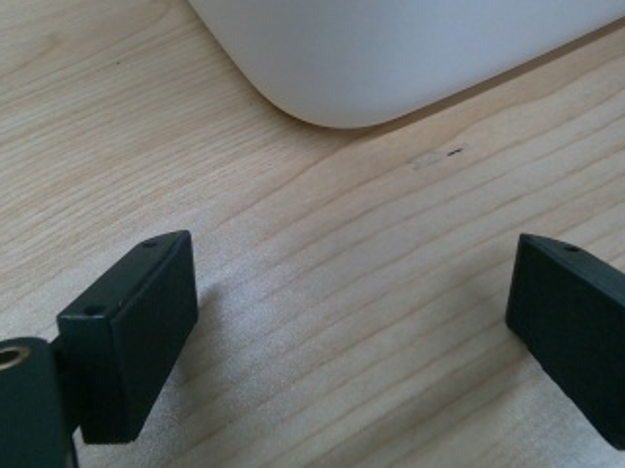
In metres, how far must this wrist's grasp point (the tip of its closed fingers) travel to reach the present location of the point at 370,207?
0.017

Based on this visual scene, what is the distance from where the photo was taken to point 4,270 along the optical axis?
0.356 feet

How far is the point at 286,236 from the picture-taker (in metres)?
0.114

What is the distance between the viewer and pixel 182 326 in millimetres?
84

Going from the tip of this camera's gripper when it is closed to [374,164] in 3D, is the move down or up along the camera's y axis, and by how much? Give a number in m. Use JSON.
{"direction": "up", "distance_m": 0.028}

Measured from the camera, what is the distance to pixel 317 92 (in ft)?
0.366

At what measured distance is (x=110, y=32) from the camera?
15.3 centimetres

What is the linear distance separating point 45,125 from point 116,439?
109 mm

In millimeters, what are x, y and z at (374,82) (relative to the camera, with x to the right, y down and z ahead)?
(16, -39, 109)

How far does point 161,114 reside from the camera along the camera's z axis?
0.441 ft

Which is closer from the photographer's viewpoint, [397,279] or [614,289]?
[614,289]

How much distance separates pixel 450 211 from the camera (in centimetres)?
11.8

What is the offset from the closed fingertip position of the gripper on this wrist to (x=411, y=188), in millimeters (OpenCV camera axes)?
(19, -21, 8)

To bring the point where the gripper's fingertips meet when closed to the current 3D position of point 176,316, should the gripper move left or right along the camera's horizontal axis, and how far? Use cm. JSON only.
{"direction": "left", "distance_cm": 3.5}

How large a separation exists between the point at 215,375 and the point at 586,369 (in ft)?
0.241

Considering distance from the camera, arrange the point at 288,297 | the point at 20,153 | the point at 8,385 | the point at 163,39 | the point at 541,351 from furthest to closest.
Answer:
the point at 163,39, the point at 20,153, the point at 288,297, the point at 541,351, the point at 8,385

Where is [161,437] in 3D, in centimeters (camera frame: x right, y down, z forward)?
(-3.3, 4.4, 9.1)

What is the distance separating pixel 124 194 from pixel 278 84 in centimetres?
5.3

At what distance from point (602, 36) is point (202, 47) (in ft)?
0.478

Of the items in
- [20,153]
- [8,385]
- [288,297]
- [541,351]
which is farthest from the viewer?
[20,153]

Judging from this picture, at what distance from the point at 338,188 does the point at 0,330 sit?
3.65 inches

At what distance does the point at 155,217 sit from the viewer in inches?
4.59

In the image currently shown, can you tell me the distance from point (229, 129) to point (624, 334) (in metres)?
0.110

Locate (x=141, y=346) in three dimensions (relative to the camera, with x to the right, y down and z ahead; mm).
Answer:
(-27, 18, 67)

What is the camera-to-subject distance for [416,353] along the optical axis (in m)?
0.100

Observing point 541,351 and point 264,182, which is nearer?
point 541,351

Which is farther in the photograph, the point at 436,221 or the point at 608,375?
the point at 436,221
